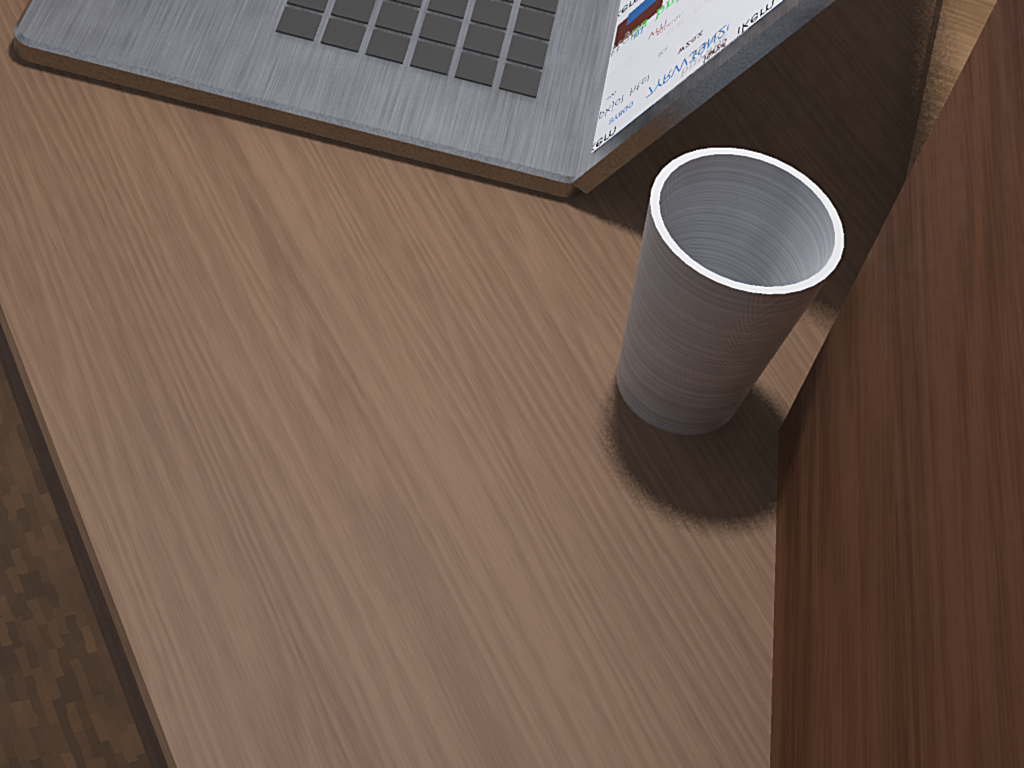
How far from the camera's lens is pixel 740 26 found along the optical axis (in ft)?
2.149

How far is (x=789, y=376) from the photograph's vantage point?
680mm

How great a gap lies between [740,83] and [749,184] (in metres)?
0.173

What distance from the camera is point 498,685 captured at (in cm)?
57.1

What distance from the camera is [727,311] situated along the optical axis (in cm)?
58.6

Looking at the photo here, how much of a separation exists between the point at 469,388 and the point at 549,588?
0.287 feet

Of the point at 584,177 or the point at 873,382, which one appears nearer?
the point at 873,382

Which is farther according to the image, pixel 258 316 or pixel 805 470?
pixel 258 316

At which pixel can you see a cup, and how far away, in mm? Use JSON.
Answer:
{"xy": [708, 316], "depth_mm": 591}

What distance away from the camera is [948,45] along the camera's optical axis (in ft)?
2.644

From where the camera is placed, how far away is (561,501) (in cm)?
62.2

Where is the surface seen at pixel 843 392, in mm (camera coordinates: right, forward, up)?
(109, 581, -3)

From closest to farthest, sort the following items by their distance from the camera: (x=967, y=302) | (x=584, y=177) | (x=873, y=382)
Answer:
(x=967, y=302) → (x=873, y=382) → (x=584, y=177)

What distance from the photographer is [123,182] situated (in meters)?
0.677

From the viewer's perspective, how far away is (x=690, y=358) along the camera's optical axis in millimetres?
612

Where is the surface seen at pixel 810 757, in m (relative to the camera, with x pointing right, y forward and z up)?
(0.089, 0.528, -0.112)

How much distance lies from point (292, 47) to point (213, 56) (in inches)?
1.31

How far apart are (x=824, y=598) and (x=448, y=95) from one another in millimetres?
283
